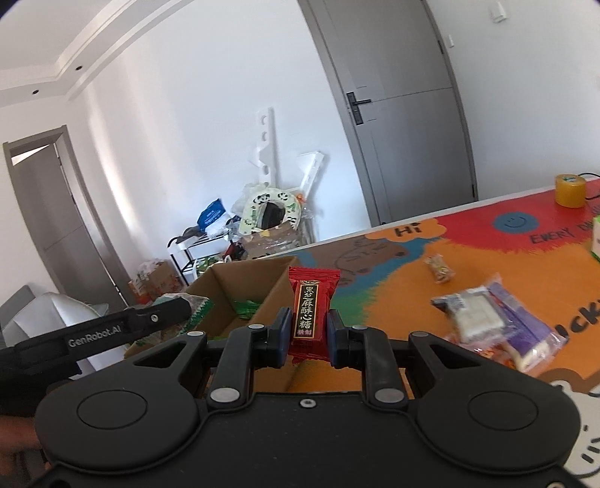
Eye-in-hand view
Tell me the distance from the viewpoint to the small wrapped bar near (440, 268). (Unit: meters)
Answer: Estimated at 0.36 m.
The point at (343, 211) or the slim red candy packet near (313, 304), farther from camera?
Answer: The point at (343, 211) sits farther back.
Are the camera and the point at (375, 130) separated by more than 0.78 m?
Answer: Yes
Quick one: depth of the point at (316, 39)? (Unit: meters)
Answer: The camera is 1.50 m from the point at (316, 39).
Camera distance of the point at (320, 59)? (Unit: meters)
Answer: Estimated at 1.56 m.
Need depth of the point at (230, 183) from the camera. (Unit: meters)
Answer: The point at (230, 183) sits about 2.02 m away.
Say whether the point at (440, 167) is located less than 0.7 m from the camera that shot this.
Answer: No
Along the viewing direction, how far away is the point at (339, 198)? (Unit: meters)
Answer: Roughly 1.97 m.
